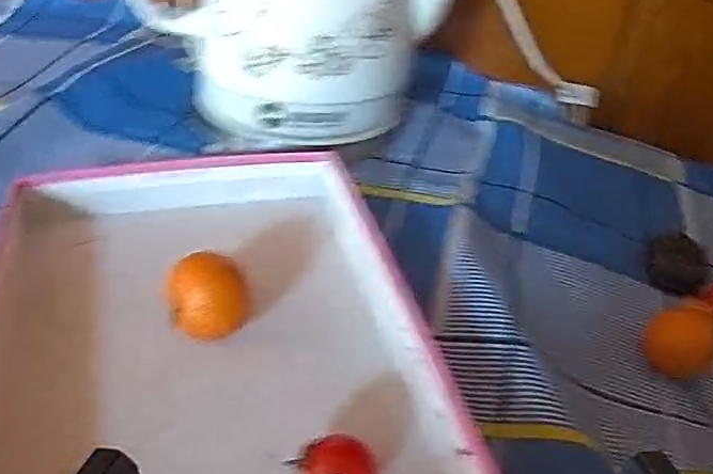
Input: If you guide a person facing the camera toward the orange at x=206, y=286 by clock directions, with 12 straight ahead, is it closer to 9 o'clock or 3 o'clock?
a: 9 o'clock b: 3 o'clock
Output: b
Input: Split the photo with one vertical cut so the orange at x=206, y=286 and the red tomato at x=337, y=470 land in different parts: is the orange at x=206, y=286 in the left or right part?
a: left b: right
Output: a
